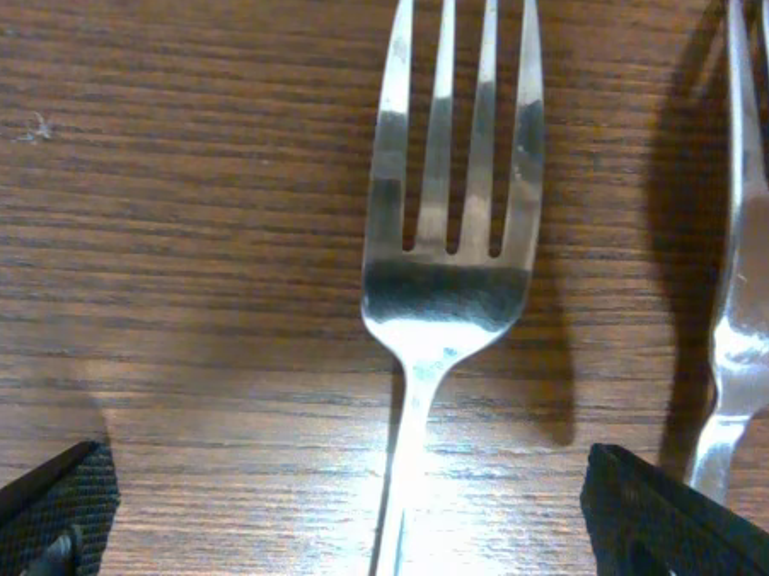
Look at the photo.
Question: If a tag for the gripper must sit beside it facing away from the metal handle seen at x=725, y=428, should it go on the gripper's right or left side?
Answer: left

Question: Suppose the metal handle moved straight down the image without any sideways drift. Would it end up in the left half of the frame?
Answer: no

